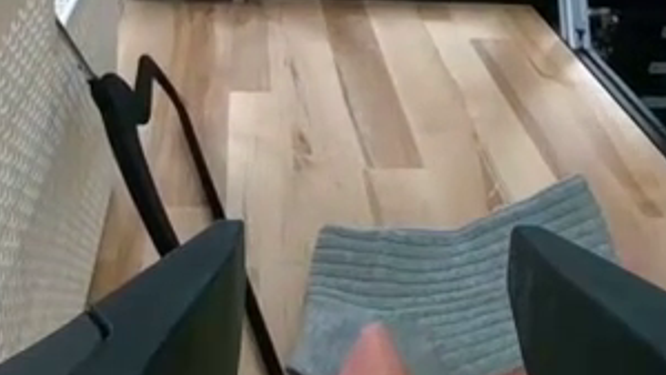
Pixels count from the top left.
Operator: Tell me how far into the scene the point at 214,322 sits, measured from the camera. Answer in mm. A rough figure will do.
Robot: 86
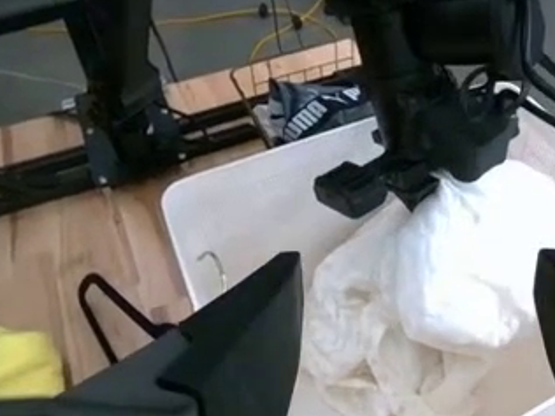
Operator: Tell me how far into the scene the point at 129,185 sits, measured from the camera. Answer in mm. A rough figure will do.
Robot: 833
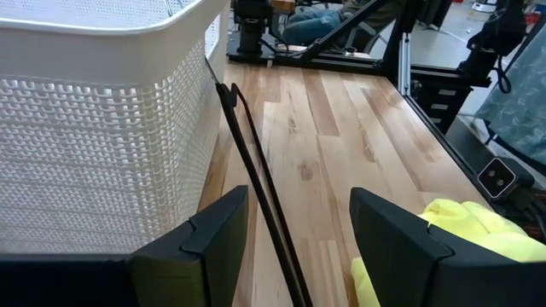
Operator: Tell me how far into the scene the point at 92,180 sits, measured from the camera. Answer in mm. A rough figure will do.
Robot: 161
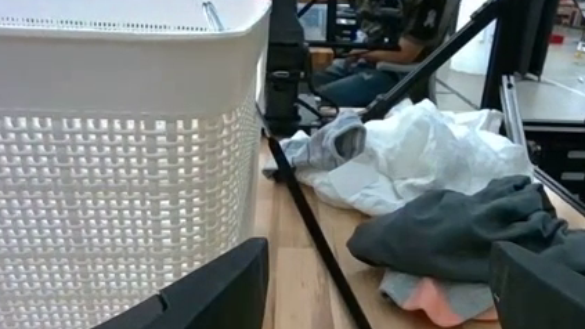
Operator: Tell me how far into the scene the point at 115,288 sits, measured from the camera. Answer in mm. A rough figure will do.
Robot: 168
